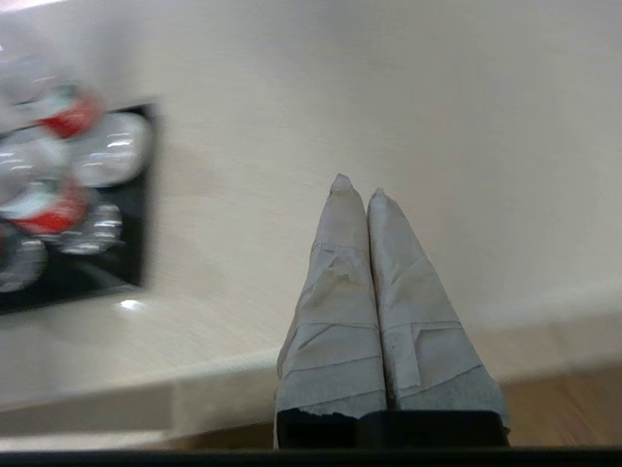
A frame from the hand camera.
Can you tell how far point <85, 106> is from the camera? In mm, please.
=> Approximately 460mm.
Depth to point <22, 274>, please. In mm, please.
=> Approximately 451mm.
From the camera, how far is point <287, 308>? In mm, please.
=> About 411mm from the camera.
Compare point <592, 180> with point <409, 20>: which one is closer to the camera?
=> Point <592, 180>, it seems.
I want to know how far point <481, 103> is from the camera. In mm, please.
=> It's about 478mm away.
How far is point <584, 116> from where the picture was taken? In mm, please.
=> Roughly 448mm.
